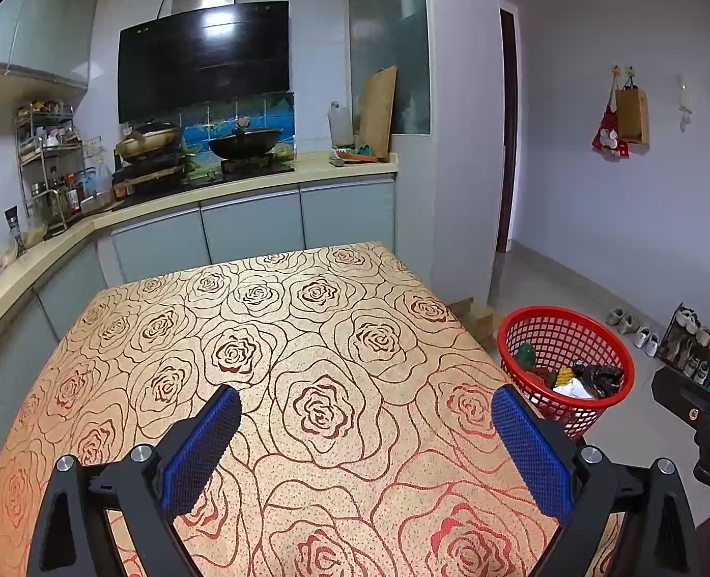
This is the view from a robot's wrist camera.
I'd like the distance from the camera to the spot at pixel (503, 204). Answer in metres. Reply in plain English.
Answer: By my estimate, the spot at pixel (503, 204) is 2.19 m from the camera.
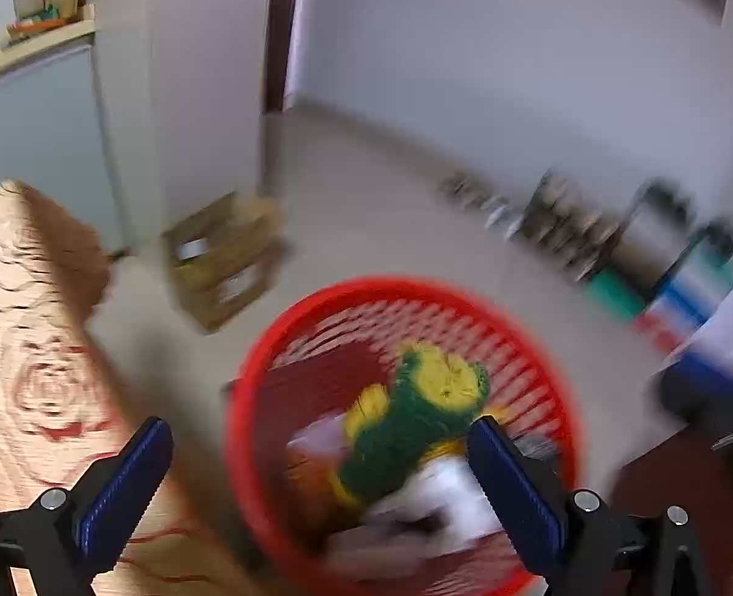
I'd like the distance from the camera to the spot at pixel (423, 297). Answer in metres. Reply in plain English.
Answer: By my estimate, the spot at pixel (423, 297) is 0.25 m from the camera.
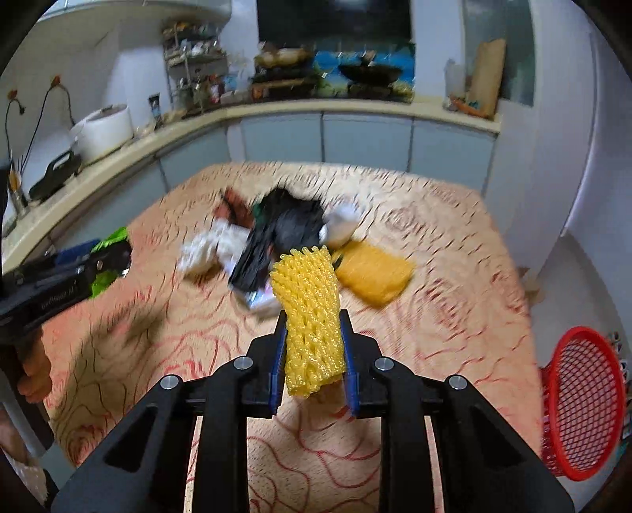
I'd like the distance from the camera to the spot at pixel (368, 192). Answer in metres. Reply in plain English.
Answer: By my estimate, the spot at pixel (368, 192) is 0.39 m from the camera.
